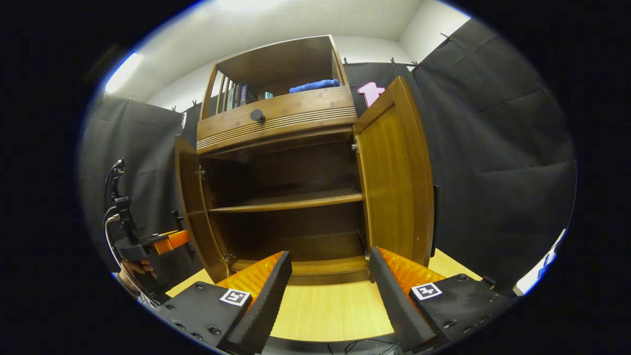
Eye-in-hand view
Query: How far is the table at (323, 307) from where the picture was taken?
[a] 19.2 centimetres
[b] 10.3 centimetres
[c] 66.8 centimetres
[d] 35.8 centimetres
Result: [d] 35.8 centimetres
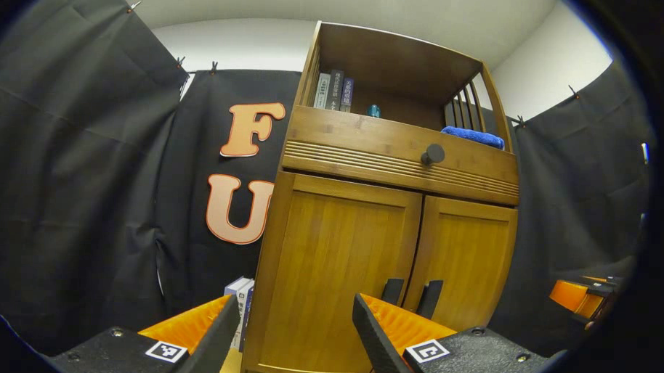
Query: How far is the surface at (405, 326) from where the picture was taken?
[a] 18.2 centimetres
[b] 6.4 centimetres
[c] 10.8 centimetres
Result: [c] 10.8 centimetres
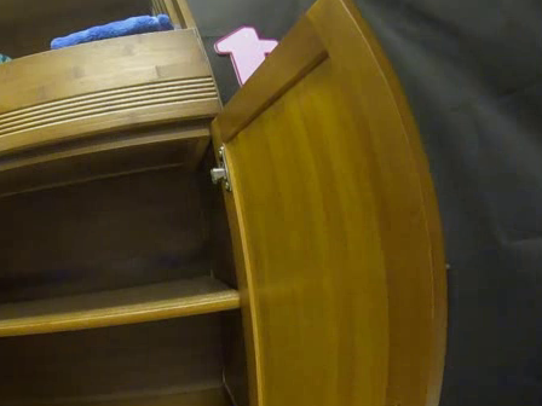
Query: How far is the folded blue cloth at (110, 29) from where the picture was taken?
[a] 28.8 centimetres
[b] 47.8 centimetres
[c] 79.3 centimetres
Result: [b] 47.8 centimetres
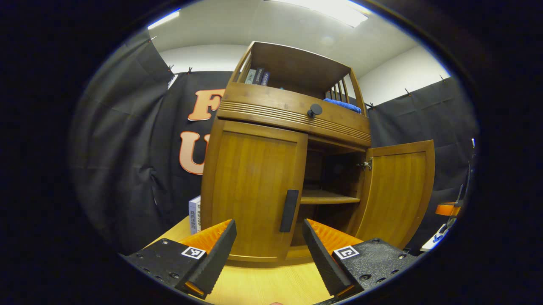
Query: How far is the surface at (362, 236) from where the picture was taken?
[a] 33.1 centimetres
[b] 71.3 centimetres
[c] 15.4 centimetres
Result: [a] 33.1 centimetres
